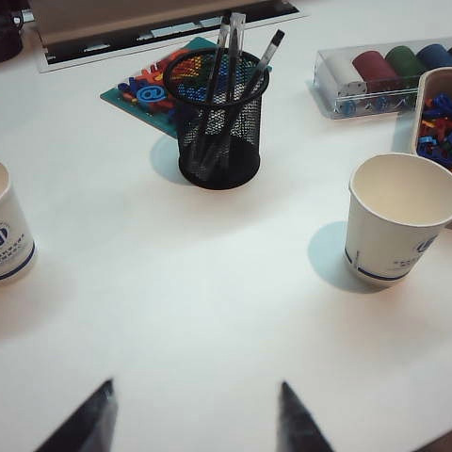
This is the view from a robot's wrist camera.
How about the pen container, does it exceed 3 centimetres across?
Yes.
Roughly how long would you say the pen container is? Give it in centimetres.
10.6 centimetres.
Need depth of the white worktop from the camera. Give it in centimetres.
33.0 centimetres.
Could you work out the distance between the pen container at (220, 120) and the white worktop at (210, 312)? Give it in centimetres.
15.5 centimetres.
